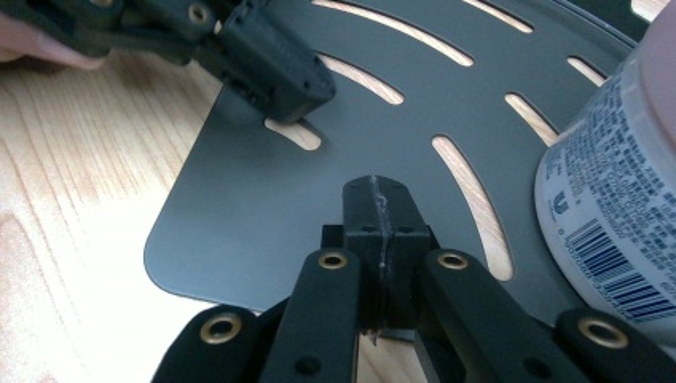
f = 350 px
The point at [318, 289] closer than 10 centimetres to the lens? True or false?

true

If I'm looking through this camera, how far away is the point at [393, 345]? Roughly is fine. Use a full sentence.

The camera is separated from the point at [393, 345] by 8 centimetres.

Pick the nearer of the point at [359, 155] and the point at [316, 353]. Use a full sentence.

Comparing the point at [359, 155] and the point at [316, 353], the smaller distance from the camera belongs to the point at [316, 353].

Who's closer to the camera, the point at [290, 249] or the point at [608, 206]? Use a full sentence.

From the camera's viewpoint, the closer of the point at [290, 249] and the point at [608, 206] is the point at [608, 206].

